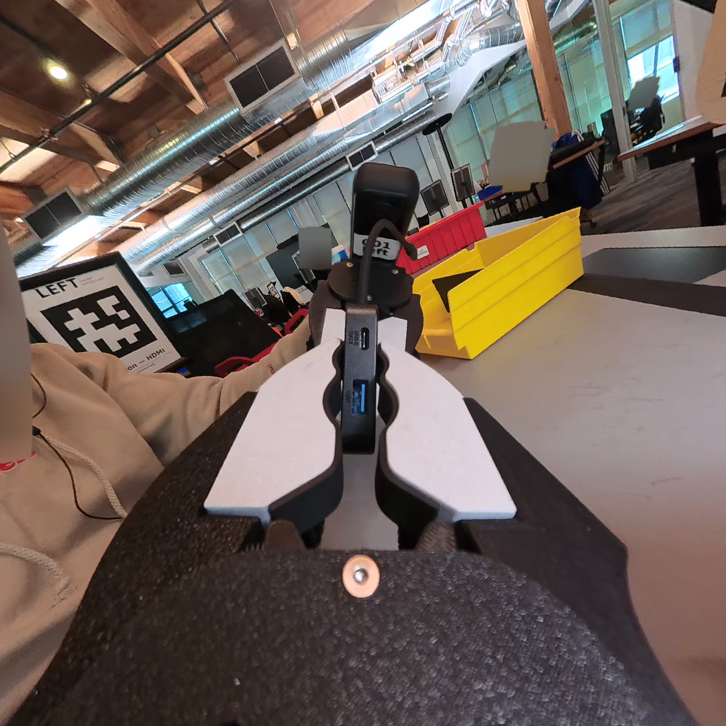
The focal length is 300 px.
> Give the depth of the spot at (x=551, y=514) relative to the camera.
0.063 meters.
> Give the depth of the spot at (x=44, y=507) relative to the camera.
0.282 meters.
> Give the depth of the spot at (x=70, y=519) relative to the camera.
0.294 meters.
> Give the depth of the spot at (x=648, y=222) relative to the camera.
2.700 meters.
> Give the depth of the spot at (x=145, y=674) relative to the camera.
0.039 meters.
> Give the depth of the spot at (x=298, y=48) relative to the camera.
2.917 meters.
